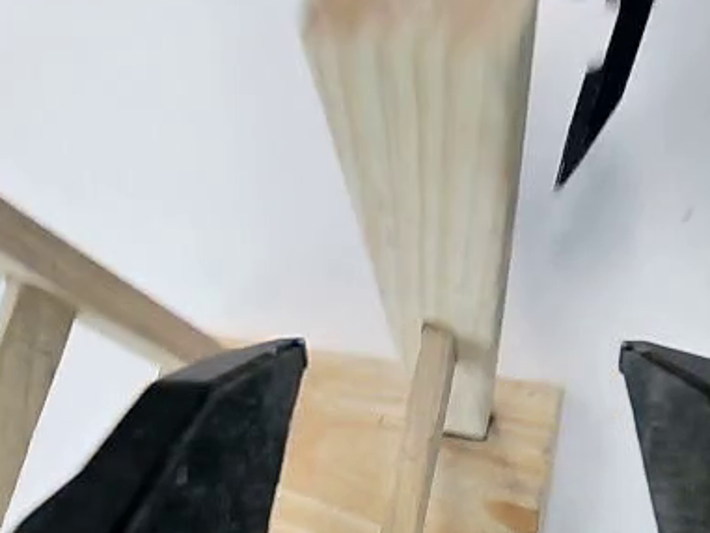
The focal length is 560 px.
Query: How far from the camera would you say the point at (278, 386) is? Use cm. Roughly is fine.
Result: 9 cm
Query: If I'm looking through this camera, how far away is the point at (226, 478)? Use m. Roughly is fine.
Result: 0.07 m
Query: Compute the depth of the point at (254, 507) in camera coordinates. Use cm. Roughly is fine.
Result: 8 cm
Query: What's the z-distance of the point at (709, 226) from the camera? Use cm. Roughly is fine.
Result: 29 cm
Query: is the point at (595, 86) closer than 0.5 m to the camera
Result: yes
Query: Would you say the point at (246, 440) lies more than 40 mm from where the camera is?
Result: yes
